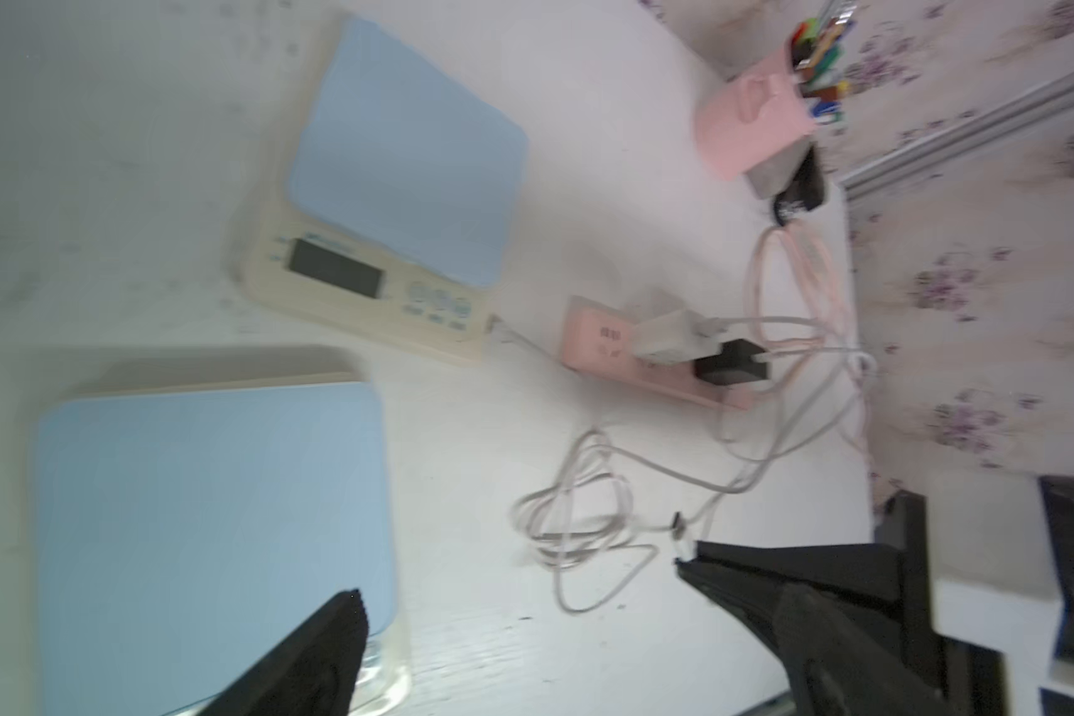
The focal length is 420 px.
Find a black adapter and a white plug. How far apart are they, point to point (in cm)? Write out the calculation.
Black adapter: at (730, 367), depth ≈ 37.0 cm
White plug: at (671, 338), depth ≈ 31.8 cm
Gap in the image plane ≈ 6.6 cm
Depth gap = 37.0 - 31.8 = 5.2 cm
Distance = √(gap in the image plane² + depth gap²) = √(6.6² + 5.2²) = 8.4 cm
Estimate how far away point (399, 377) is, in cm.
27.4
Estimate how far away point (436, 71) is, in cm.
28.0
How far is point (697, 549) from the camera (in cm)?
18.8
